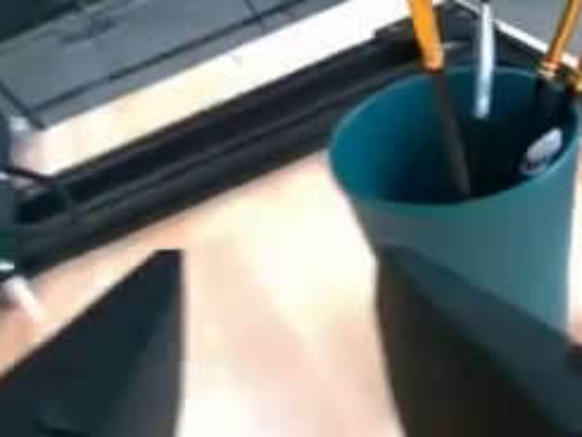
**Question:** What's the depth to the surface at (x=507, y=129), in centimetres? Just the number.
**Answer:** 28.2

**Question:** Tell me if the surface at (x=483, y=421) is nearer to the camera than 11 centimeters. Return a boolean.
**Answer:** True

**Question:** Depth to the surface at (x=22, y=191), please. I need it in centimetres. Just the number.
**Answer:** 48.1

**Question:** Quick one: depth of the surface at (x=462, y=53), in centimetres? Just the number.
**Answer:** 48.2

